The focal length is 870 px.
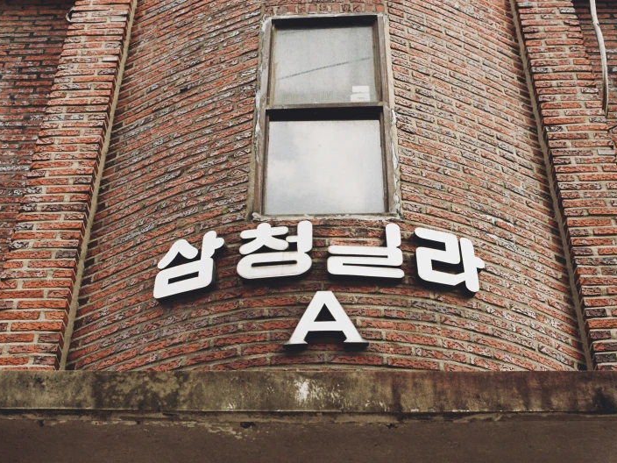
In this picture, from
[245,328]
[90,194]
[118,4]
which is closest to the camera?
[245,328]

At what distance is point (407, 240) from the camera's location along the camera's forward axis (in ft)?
19.3

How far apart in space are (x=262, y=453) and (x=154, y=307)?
146cm

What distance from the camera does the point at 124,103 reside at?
7.41 metres

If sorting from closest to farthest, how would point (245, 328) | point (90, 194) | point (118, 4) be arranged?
point (245, 328) → point (90, 194) → point (118, 4)

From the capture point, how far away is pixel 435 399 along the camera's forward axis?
4445 millimetres

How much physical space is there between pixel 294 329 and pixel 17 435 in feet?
5.65

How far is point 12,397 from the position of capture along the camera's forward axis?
4.57 meters

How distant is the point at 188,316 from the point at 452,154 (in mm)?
2347

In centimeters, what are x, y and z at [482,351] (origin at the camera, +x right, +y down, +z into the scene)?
(111, 77, 555)

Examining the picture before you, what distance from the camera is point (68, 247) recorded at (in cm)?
629

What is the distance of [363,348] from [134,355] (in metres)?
1.51

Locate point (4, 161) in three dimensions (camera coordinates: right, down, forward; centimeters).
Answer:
(-270, -62, 777)

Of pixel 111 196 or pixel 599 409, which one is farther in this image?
pixel 111 196

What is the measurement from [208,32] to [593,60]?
147 inches

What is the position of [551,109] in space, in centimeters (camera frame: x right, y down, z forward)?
(200, -100, 711)

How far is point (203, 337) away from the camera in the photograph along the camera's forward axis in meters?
5.56

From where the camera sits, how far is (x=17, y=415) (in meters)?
4.59

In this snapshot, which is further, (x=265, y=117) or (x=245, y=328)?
(x=265, y=117)

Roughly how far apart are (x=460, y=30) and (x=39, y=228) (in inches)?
154

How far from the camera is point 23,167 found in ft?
25.3

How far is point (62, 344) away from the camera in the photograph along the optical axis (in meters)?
5.89

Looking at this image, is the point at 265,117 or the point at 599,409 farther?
the point at 265,117
